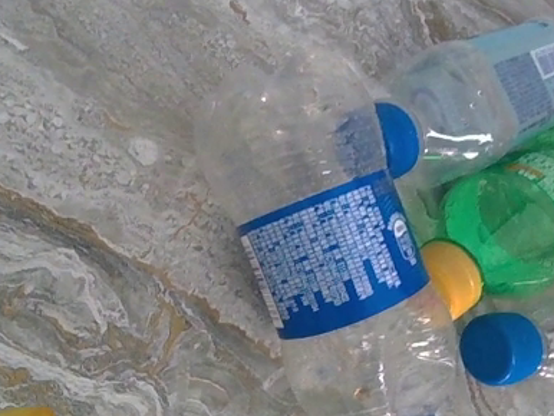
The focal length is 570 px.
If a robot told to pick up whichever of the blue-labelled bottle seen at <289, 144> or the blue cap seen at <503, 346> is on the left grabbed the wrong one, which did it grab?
the blue cap
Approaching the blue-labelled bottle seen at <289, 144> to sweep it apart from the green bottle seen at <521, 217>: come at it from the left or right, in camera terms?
right
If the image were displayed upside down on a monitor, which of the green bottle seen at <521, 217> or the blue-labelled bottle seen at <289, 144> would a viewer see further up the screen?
the green bottle
